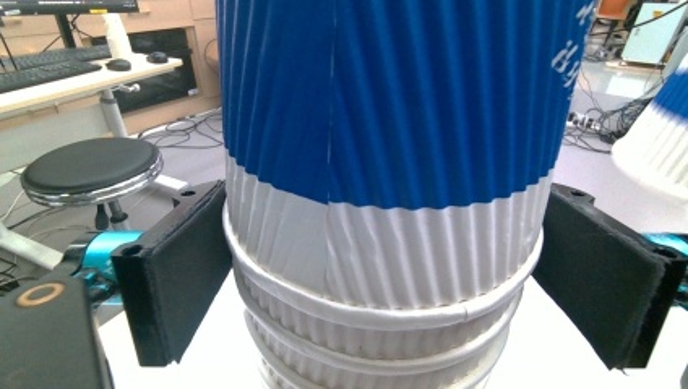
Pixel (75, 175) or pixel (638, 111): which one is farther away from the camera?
The farther one is pixel (638, 111).
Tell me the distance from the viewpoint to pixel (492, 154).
46 millimeters.
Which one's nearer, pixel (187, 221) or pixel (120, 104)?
Looks like pixel (187, 221).
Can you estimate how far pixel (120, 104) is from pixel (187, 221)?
My estimate is 2628 millimeters.
